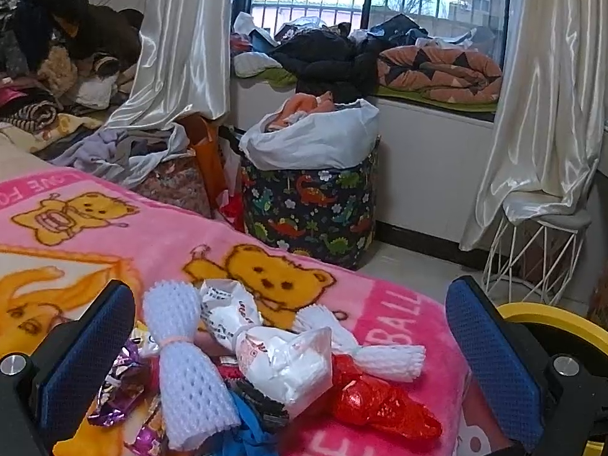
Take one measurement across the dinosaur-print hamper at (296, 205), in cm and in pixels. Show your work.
Actual size ≈ 50.2 cm
Edges: (244, 205), (375, 205)
Size in pixels = 375 − 244 = 131 px
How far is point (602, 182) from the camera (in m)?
1.12
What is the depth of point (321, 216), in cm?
131.3
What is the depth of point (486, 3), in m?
1.86
